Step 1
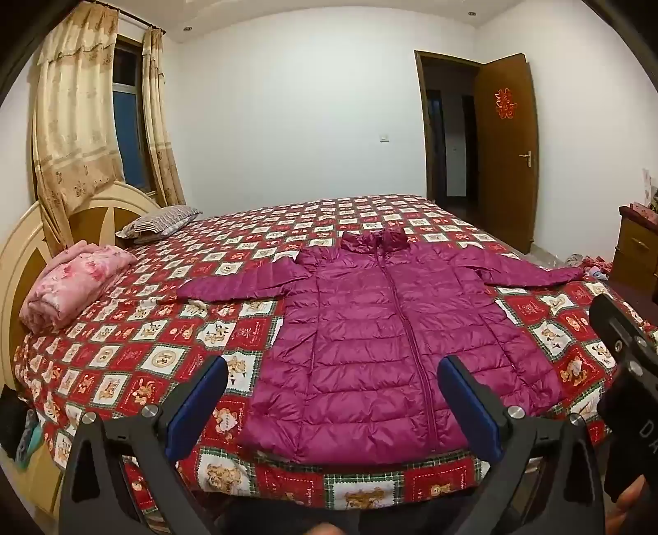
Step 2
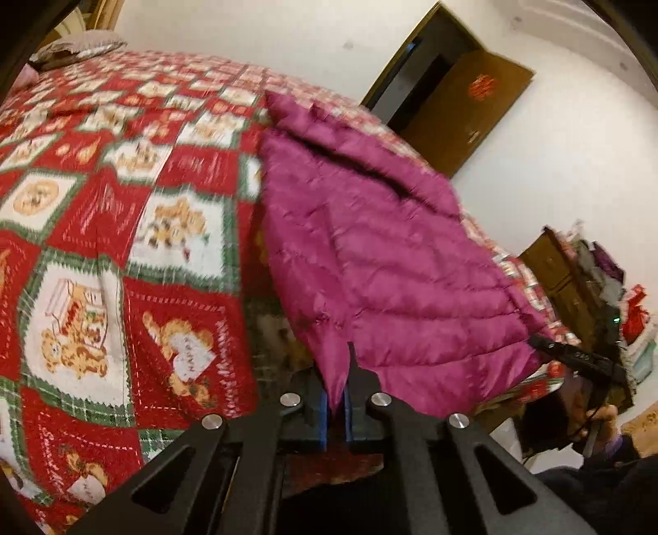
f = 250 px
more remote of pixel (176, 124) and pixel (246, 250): pixel (176, 124)
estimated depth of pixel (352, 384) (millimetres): 87
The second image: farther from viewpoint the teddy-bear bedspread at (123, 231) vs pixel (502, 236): pixel (502, 236)
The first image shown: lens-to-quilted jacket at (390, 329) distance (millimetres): 368
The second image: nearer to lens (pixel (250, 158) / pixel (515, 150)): pixel (250, 158)
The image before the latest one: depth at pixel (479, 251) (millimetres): 548
